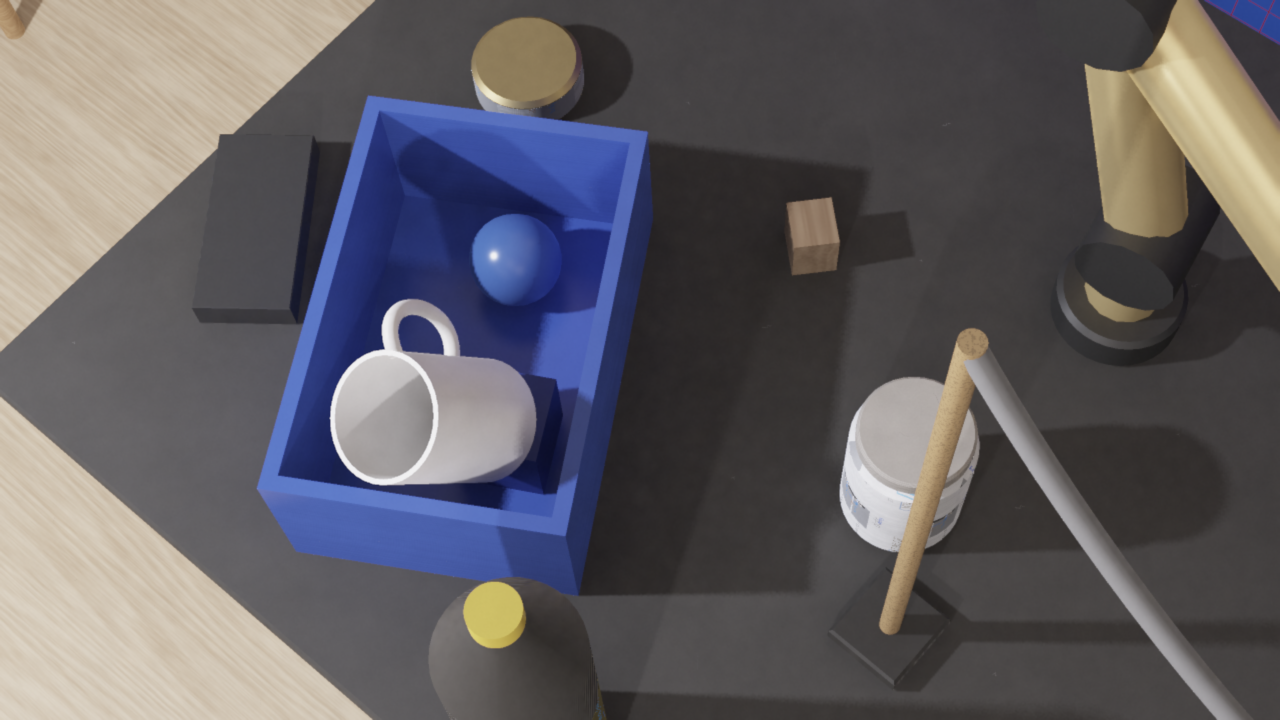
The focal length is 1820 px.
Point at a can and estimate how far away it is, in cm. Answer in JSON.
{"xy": [528, 69], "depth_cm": 138.5}
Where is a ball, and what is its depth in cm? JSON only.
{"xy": [515, 259], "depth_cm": 128.0}
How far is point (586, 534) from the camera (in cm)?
123.7
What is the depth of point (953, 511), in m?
1.200
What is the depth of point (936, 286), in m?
1.332
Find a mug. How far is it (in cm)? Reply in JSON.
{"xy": [402, 411], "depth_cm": 119.3}
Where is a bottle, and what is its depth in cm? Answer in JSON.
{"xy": [514, 655], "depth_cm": 93.3}
